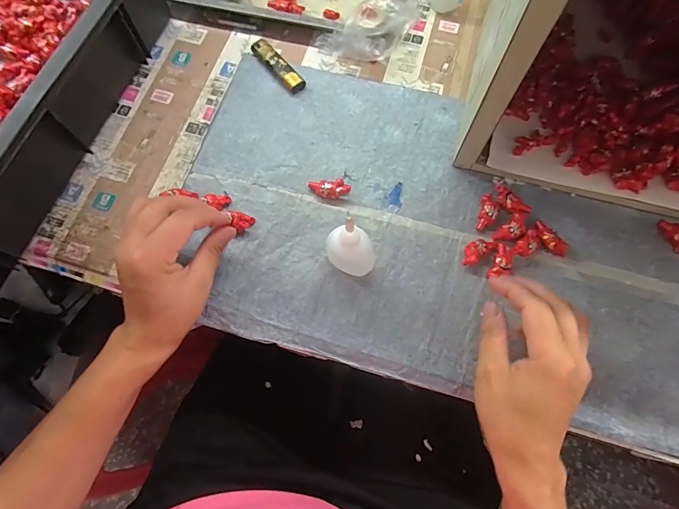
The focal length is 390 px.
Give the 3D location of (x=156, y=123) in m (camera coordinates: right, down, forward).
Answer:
(-0.198, -0.141, 0.418)

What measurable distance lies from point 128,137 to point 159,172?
0.055m

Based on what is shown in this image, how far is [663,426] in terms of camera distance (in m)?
0.318

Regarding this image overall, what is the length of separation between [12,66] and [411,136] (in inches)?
17.20

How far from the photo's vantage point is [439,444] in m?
0.427

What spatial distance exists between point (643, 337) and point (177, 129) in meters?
0.494

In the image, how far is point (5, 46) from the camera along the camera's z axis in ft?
1.382

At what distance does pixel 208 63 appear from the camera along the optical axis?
17.53 inches

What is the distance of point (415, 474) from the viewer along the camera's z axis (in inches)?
16.45

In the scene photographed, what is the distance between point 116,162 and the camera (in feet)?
1.327

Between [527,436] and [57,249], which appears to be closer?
[527,436]

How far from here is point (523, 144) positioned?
0.385 metres

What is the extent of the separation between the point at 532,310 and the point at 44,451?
0.376 metres

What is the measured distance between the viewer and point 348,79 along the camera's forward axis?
1.426 feet

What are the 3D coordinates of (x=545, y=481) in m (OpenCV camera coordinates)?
(0.135, 0.148, 0.253)

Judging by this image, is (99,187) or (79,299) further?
(79,299)

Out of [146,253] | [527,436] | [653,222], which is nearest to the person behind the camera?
[527,436]

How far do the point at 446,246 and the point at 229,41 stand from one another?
348 mm

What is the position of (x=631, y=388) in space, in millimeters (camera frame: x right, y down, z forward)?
(247, 113, 328)

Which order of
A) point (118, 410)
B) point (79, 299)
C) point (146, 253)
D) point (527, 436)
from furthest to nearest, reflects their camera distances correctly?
point (79, 299)
point (118, 410)
point (146, 253)
point (527, 436)

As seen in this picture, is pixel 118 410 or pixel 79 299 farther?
pixel 79 299

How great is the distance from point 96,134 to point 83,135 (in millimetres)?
23

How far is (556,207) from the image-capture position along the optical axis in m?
0.384
